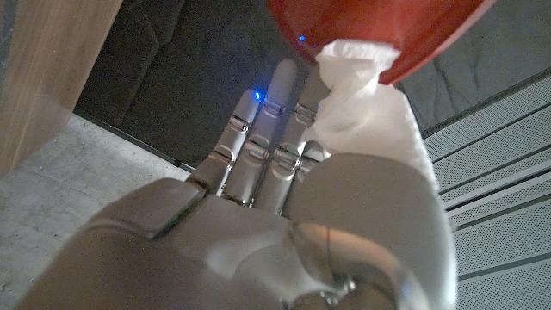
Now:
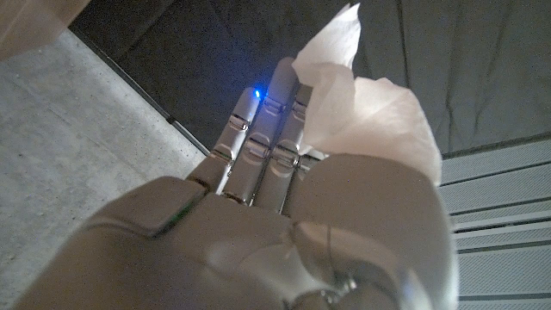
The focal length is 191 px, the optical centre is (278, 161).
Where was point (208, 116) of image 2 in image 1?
[209, 150]
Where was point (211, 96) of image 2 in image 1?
[207, 132]
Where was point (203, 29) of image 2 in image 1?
[183, 76]
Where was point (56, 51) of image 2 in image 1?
[67, 135]
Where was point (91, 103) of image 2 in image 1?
[105, 170]
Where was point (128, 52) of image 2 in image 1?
[126, 115]
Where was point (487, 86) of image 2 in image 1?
[474, 38]
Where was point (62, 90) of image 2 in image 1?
[79, 167]
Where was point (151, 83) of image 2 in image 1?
[152, 137]
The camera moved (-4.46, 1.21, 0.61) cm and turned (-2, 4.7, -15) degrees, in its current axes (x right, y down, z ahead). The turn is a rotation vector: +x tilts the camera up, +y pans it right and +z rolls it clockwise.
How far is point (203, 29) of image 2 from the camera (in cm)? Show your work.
In image 1: (183, 76)
Lens distortion: small, but non-square pixels can throw off triangulation
Depth by eye ≈ 50.8 cm
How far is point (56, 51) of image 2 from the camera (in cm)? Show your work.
In image 1: (67, 135)
Lens distortion: small, but non-square pixels can throw off triangulation
Depth by eye ≈ 53.2 cm
